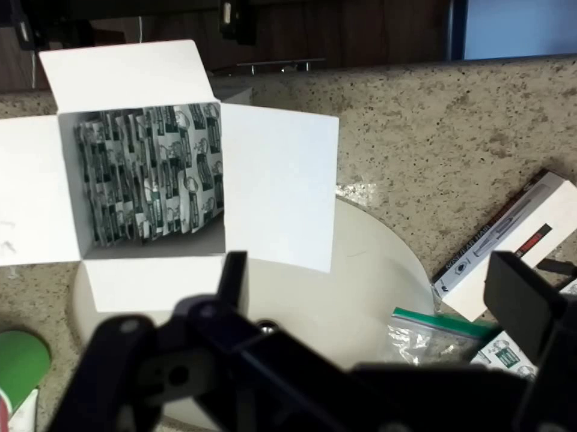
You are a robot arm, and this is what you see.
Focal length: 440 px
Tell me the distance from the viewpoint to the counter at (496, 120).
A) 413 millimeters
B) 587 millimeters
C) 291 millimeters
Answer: A)
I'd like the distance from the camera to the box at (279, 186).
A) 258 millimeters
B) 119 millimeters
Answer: A)
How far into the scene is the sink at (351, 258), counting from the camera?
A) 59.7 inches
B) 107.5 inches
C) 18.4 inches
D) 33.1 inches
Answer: C)
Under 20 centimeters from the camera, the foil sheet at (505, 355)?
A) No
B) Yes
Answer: A)
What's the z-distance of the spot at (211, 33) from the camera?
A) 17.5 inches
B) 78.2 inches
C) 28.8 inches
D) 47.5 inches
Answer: D)
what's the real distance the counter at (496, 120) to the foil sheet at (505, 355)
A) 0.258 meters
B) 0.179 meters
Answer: A)
